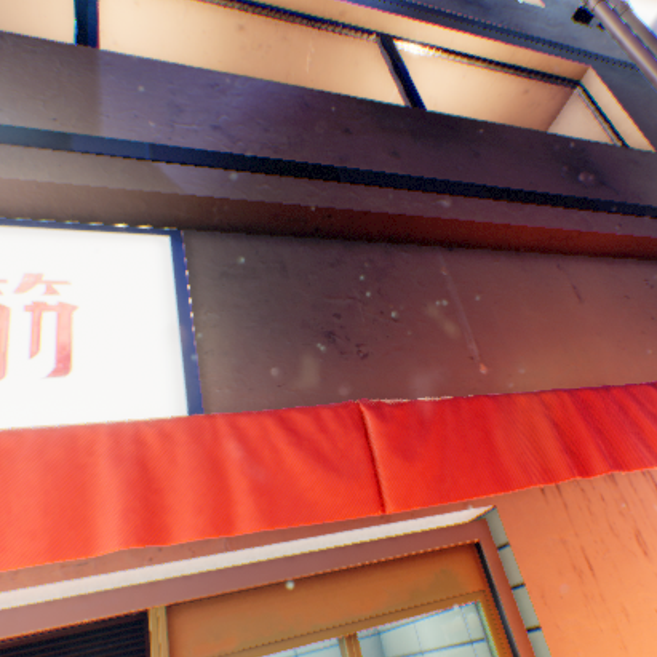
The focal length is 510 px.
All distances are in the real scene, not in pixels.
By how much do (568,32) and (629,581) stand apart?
7230 mm

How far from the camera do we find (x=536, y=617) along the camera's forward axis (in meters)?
2.20

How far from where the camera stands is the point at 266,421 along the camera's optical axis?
1.37 m

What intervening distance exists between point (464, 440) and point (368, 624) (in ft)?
3.99

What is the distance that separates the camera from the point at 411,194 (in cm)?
390

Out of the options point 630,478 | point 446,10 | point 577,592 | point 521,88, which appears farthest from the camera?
point 521,88

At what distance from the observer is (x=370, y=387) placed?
3.08 m

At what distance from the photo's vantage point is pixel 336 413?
1441 millimetres

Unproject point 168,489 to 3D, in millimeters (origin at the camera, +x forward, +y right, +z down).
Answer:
(1202, -376, 387)

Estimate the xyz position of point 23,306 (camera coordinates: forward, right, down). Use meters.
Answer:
(2.73, -1.55, -0.10)

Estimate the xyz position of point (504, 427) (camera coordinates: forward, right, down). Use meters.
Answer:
(1.58, 0.56, 0.32)

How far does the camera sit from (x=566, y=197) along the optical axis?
15.0 feet

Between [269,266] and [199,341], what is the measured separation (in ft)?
2.53

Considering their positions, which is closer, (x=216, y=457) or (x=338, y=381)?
(x=216, y=457)

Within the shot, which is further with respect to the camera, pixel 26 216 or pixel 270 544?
pixel 26 216

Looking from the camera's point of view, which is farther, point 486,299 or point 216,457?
point 486,299

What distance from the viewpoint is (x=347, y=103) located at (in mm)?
4380

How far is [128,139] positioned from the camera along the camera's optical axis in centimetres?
336

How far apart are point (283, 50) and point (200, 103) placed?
238cm

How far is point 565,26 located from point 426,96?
2.52 m

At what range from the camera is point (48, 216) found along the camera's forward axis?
10.3 ft

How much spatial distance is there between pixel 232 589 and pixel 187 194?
2.25m

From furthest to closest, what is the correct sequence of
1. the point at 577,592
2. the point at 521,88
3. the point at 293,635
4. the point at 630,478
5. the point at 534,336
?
the point at 521,88, the point at 534,336, the point at 630,478, the point at 577,592, the point at 293,635
